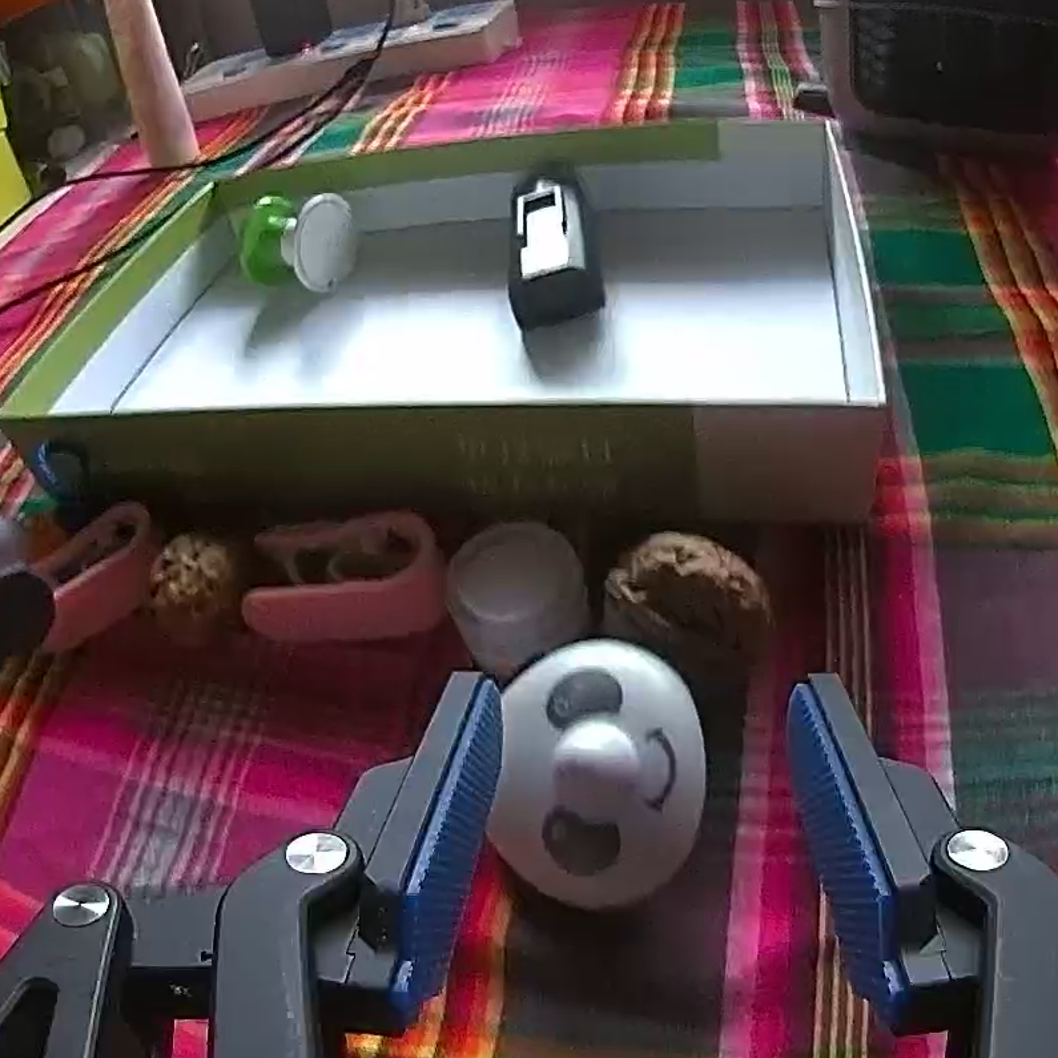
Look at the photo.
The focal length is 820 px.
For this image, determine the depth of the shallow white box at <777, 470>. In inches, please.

6.5 in

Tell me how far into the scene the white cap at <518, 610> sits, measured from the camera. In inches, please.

5.9 in

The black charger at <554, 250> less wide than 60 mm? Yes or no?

yes

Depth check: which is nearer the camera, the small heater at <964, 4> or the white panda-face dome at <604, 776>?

the white panda-face dome

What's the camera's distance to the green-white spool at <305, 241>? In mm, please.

252 mm

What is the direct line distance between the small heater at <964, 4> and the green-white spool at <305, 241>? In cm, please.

25.4 cm

